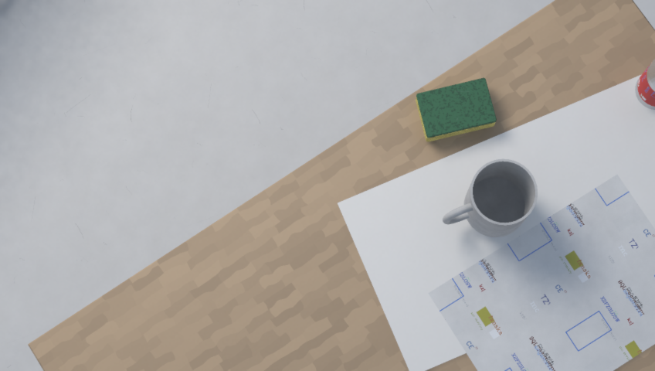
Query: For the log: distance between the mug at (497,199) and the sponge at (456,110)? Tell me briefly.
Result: Straight line: 0.13 m.
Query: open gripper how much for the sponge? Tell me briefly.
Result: Close to 0.06 m.
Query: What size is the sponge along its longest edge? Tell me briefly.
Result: Best guess, 0.10 m.
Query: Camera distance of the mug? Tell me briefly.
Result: The mug sits about 1.60 m away.
